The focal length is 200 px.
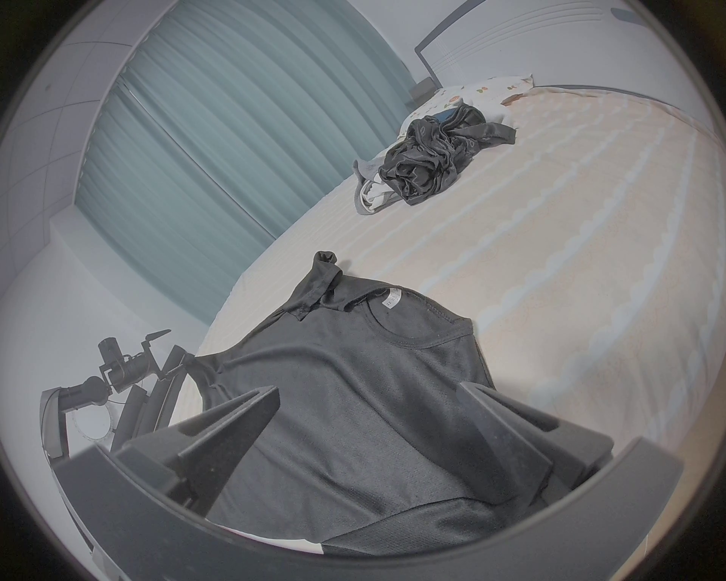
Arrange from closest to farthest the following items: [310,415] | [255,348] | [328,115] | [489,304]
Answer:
[489,304], [310,415], [255,348], [328,115]

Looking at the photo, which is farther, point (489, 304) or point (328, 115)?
point (328, 115)

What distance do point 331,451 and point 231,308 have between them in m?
0.95

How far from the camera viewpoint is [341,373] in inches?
8.23

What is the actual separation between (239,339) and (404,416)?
53.4 cm

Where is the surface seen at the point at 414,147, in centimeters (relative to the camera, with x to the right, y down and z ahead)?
(11.0, -30.4, 35.2)

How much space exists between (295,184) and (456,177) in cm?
143.6

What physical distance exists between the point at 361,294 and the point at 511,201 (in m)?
0.24

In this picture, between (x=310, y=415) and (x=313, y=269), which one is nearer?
(x=310, y=415)

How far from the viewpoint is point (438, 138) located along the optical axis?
346 mm

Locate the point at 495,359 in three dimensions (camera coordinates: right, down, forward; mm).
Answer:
(101, 52, 126)

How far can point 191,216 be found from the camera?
1.36 meters

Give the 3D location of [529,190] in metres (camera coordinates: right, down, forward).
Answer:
(0.221, -0.132, 0.191)

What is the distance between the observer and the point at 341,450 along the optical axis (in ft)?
0.49

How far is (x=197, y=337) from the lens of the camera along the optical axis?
199.2 centimetres

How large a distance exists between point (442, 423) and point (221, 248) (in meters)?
2.10

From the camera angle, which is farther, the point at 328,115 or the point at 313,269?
the point at 328,115

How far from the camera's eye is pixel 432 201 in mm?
322

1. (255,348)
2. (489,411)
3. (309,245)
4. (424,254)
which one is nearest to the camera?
(489,411)

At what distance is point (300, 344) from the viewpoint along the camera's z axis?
0.947ft

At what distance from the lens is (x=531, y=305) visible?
5.10 inches

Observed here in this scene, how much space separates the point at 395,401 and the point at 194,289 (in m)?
2.56

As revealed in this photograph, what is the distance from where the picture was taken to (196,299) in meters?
1.90
